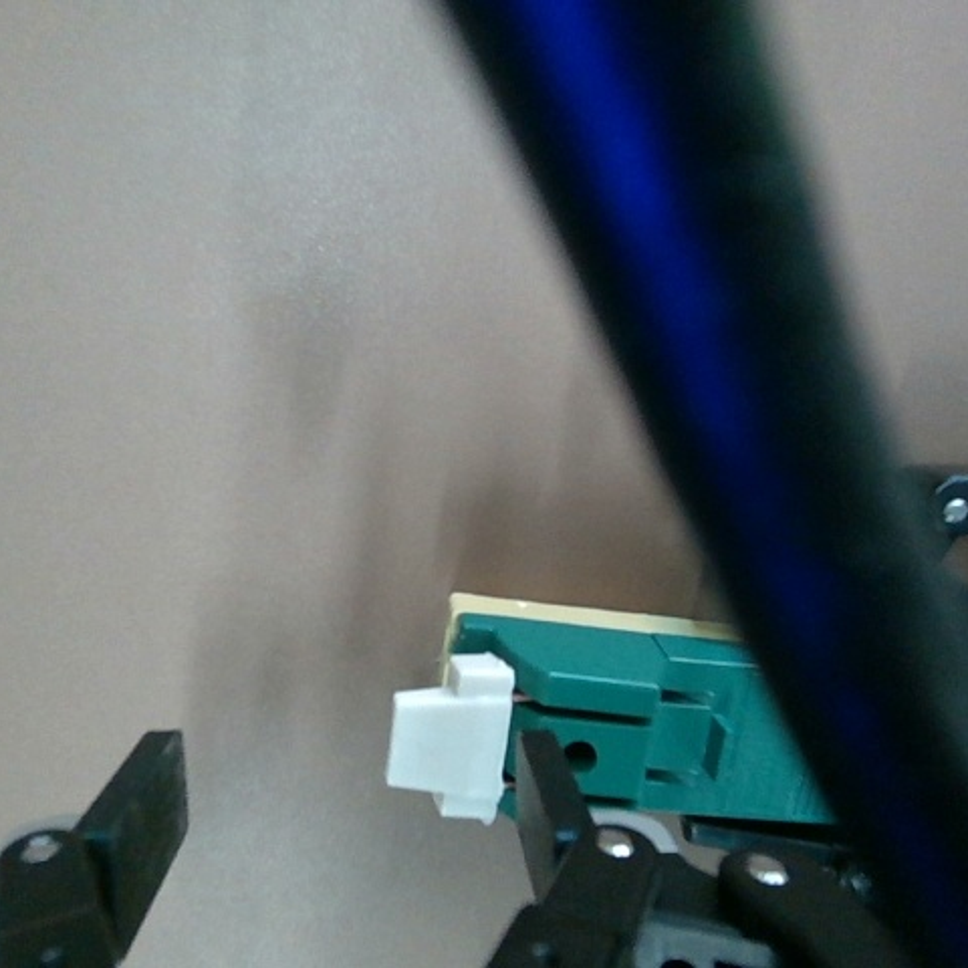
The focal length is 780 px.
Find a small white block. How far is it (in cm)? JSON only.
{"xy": [446, 755], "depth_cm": 17.8}
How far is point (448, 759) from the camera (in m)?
0.178
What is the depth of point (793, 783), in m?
0.197
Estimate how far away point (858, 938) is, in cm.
9.1
